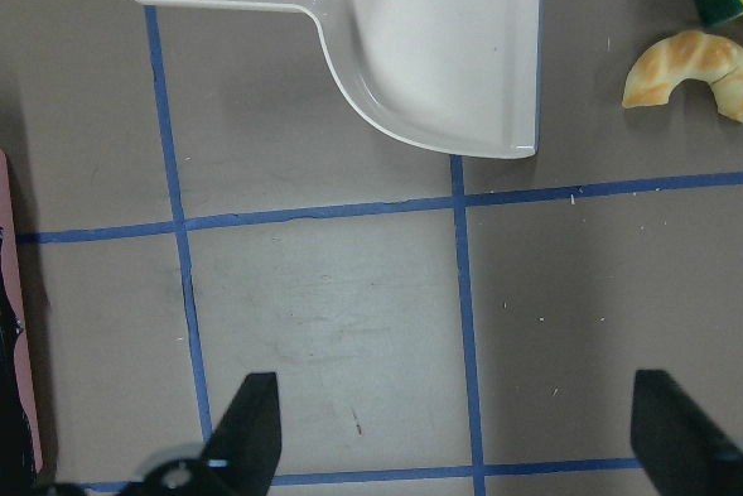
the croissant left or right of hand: Right
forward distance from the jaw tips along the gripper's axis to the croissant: 30.6 centimeters
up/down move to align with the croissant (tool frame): Up: 11.0 centimeters
